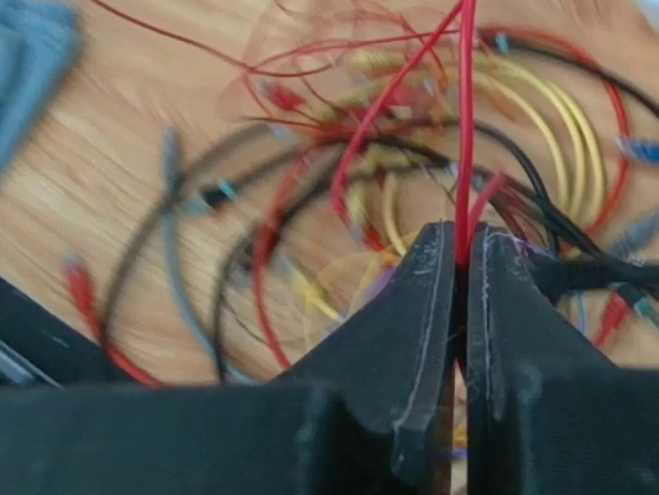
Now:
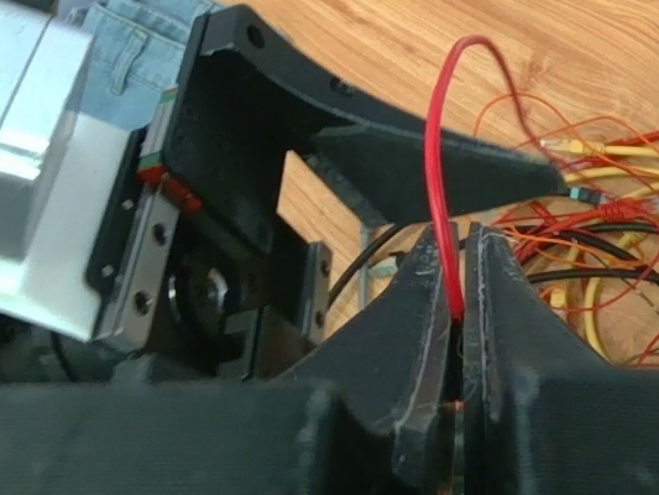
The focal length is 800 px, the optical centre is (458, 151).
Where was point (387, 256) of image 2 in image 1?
[195, 188]
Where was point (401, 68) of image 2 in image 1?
[193, 21]
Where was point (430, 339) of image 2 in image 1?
on the gripper
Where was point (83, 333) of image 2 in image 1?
out of view
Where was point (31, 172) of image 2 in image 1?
out of view
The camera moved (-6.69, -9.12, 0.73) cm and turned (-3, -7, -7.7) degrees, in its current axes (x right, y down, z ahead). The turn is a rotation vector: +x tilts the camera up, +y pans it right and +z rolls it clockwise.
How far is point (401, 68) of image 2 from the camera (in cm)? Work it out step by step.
Match in image 1: (193, 21)
Lens distortion: small
Without the rotation = (193, 21) rotated by (3, 7, 7.7) degrees = (317, -45)
Disparity in y = -45 − 68 = -113 px
Pixels from centre = -45 − 151 = -196 px
Depth = (focal length × move down − pixels from centre × move ahead) ÷ disparity = (800 × (-9.12) − (-196) × 0.73) ÷ (-113) = (-7296 − (-143.08)) ÷ (-113) = -7152.92 ÷ (-113) = 63.3 cm
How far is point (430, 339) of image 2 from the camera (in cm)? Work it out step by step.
Match in image 1: it moves with the camera, so can't triangulate
Depth by eye ≈ 9.0 cm
